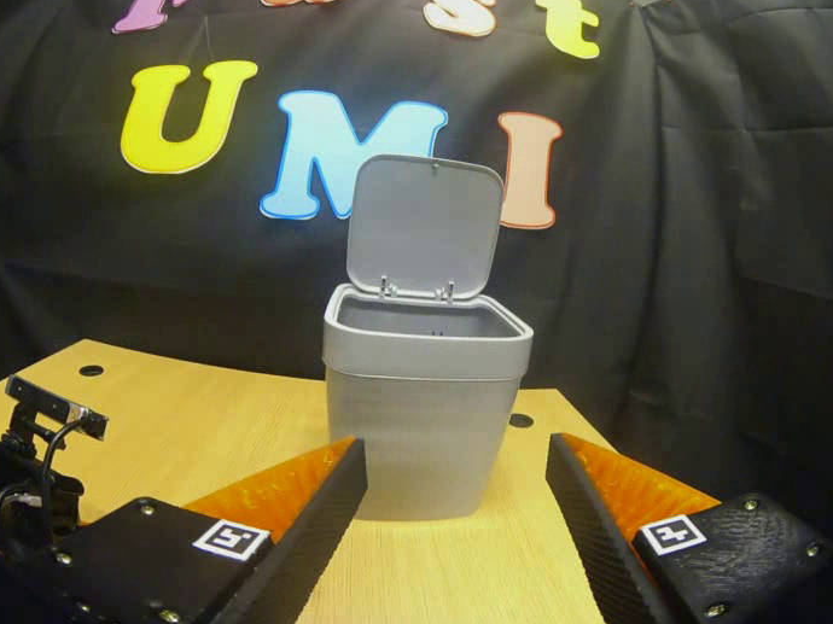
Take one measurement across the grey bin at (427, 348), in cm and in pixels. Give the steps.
True span: about 19.2 cm
Edges: (323, 333), (530, 346)
Span in the image = sqrt((530 - 323)^2 + (346 - 333)^2) = 207 px
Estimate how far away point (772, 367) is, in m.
0.625
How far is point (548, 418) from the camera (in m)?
0.734
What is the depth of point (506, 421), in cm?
38.7
